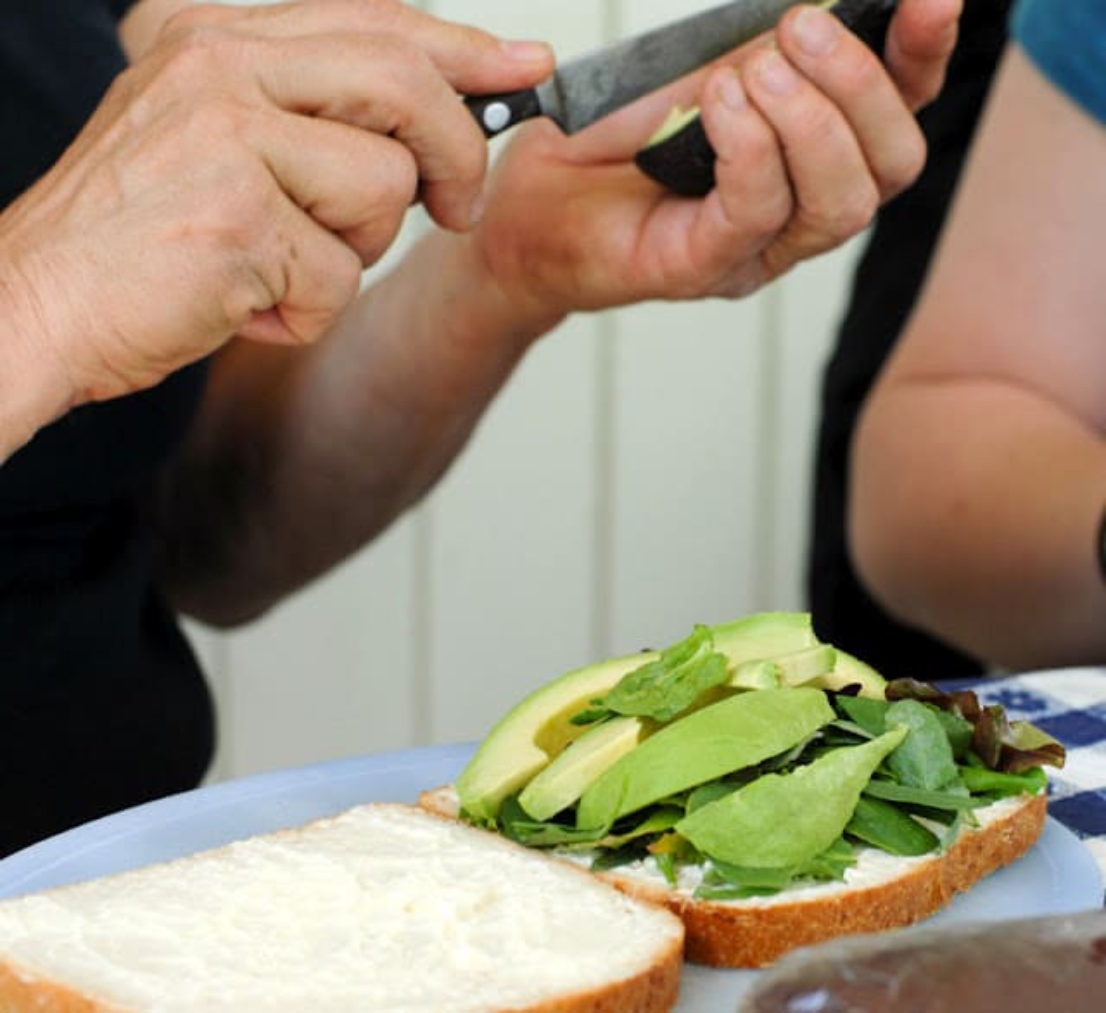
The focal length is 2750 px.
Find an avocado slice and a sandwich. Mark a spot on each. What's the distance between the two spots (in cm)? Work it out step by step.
Avocado slice: pixel (578, 692), depth ≈ 61.5 cm
Sandwich: pixel (762, 789), depth ≈ 55.4 cm
Gap in the image plane ≈ 4.0 cm
Depth gap = 61.5 - 55.4 = 6.1 cm
Straight-line distance = √(gap in the image plane² + depth gap²) = √(4.0² + 6.1²) = 7.3 cm
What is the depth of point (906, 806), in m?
0.586
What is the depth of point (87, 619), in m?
0.808
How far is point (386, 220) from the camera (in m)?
0.678
